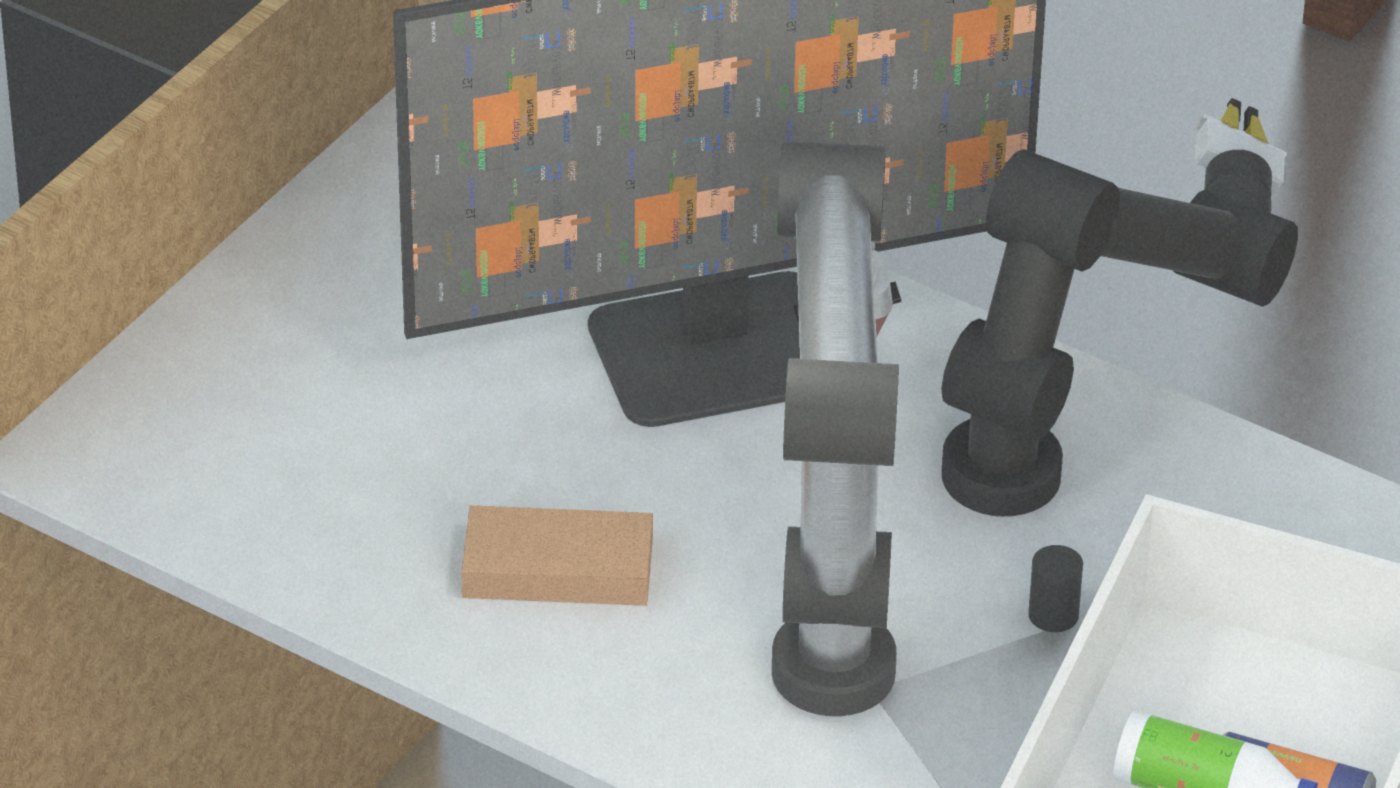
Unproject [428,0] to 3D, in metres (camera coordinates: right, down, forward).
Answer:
(-0.339, -0.491, 6.566)

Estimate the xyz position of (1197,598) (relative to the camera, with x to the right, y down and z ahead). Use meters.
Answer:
(0.435, 0.179, 4.608)

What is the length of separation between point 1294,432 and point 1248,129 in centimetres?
127.0

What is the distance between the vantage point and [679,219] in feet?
15.601

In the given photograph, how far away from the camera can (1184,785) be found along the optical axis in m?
4.377

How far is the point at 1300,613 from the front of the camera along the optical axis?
457.2 cm

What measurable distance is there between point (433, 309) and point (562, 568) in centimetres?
28.6

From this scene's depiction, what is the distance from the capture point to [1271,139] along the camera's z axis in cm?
658.7

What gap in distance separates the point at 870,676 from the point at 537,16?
2.094 feet

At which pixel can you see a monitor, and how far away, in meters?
(683, 164), 4.714 meters

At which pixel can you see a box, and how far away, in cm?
[557, 555], 462.8 cm

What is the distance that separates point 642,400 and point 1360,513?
2.164 feet

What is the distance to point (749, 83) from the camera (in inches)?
184.01

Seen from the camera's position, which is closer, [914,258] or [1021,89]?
[1021,89]

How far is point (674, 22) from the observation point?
460.3cm

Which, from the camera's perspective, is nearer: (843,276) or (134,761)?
(843,276)

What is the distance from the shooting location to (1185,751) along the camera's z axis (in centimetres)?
437.5

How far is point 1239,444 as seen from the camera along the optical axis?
4.796 metres

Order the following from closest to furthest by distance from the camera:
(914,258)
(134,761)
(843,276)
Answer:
(843,276) → (134,761) → (914,258)
